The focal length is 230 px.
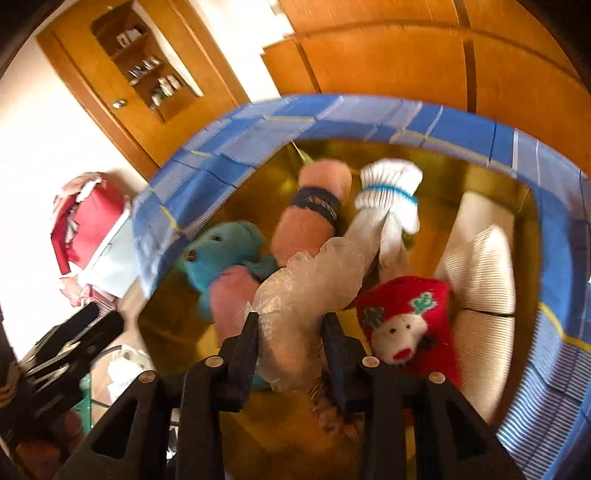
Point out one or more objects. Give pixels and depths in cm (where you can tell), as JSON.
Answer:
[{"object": "bundled white sock", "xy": [387, 198], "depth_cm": 14.5}, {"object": "crinkled clear plastic bag", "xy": [313, 273]}, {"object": "rolled pink sock", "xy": [313, 206], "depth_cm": 18.2}]

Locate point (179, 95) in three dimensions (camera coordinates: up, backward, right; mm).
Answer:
(1763, -1769, -1201)

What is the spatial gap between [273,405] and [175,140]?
1754 millimetres

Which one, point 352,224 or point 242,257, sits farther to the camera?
point 242,257

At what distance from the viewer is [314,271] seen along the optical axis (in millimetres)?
123

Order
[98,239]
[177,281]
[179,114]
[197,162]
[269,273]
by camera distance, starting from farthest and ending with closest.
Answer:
[179,114] > [98,239] > [197,162] > [177,281] > [269,273]

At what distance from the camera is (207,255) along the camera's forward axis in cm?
17.0

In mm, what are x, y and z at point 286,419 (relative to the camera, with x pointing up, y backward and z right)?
(-119, -138, -3)

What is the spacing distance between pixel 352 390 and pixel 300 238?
0.413ft

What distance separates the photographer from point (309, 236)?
0.175 meters

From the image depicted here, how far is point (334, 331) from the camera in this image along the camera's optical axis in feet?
0.317

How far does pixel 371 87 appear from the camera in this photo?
0.363 m

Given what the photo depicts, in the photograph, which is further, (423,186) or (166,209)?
(166,209)

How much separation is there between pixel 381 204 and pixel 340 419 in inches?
5.68

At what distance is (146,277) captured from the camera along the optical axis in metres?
0.314

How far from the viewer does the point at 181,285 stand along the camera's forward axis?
0.215 m

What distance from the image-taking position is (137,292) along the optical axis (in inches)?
48.16

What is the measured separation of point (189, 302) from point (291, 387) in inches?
6.65
